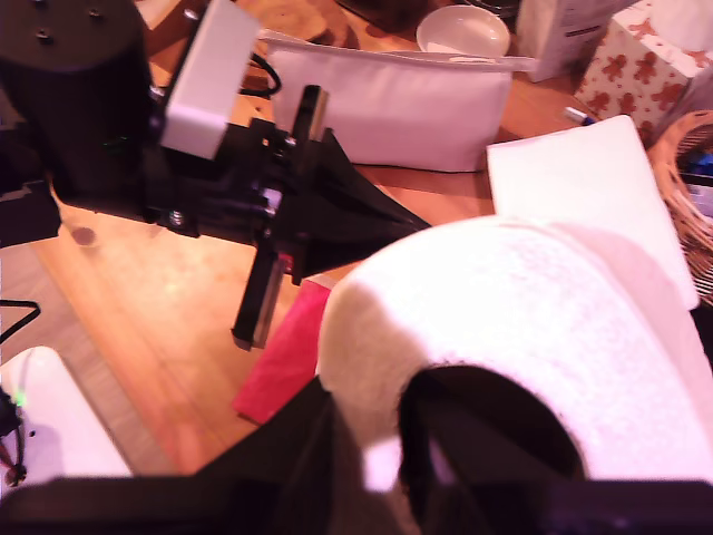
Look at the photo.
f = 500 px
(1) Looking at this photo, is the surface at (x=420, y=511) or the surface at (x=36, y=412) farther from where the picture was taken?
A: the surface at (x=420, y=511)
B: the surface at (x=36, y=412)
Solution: B
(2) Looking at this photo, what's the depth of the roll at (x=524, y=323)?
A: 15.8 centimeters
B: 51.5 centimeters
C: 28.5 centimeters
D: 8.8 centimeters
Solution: D
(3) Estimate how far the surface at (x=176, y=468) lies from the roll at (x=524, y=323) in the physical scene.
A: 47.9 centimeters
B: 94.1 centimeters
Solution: A
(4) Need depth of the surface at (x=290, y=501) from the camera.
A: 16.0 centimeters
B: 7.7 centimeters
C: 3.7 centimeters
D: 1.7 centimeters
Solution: B
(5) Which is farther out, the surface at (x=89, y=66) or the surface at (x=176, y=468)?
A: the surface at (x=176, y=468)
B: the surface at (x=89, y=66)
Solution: A
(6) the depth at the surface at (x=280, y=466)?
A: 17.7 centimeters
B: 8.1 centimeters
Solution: B
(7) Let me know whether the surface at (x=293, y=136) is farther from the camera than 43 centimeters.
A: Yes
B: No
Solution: B
